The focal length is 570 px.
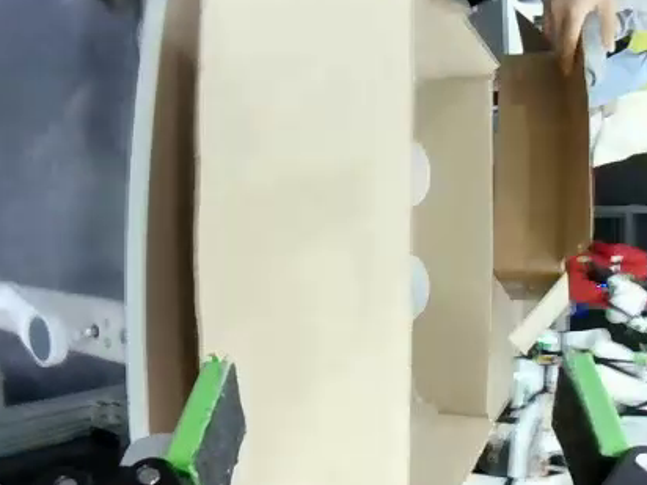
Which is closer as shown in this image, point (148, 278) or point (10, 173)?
point (148, 278)

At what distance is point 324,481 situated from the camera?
285 mm

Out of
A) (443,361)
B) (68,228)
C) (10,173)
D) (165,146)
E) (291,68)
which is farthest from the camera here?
(68,228)

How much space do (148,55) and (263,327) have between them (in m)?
0.147

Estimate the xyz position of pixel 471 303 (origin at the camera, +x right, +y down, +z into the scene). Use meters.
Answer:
(0.157, 0.066, 0.589)

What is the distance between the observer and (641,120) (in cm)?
279.8

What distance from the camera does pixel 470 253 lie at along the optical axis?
584 mm

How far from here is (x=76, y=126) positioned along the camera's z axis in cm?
116.5

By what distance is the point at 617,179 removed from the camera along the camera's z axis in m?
4.316

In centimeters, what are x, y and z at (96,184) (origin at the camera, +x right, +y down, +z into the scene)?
(-51.8, -12.7, 122.4)

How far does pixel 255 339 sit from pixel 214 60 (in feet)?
0.410

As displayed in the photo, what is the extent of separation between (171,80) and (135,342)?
0.134 meters

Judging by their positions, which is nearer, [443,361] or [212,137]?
[212,137]

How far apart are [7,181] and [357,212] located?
98.7 centimetres

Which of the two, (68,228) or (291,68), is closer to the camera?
(291,68)

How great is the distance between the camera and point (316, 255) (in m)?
0.275

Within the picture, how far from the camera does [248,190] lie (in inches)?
9.74

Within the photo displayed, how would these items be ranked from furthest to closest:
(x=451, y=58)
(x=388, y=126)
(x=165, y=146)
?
(x=451, y=58), (x=388, y=126), (x=165, y=146)

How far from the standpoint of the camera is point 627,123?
2826mm

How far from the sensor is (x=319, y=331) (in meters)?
0.281

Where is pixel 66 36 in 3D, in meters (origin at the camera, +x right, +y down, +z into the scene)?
(-0.577, -0.444, 1.117)

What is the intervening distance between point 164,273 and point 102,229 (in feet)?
3.469

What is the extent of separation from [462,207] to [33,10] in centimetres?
100.2
